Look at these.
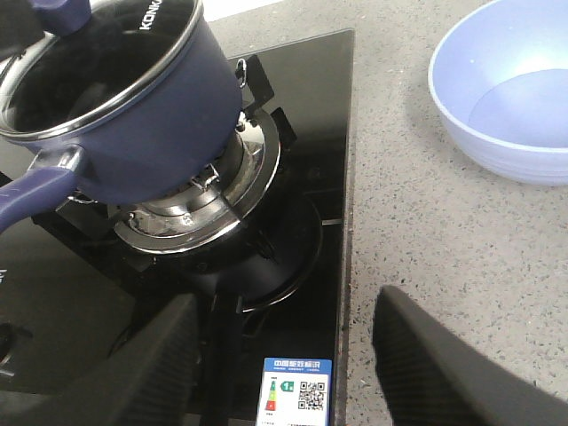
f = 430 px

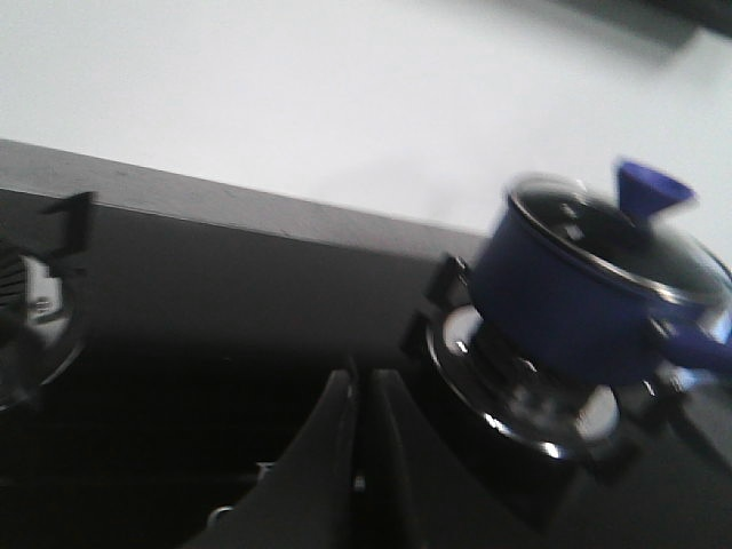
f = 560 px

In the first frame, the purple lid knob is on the left.
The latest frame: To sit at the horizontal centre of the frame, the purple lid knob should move left.
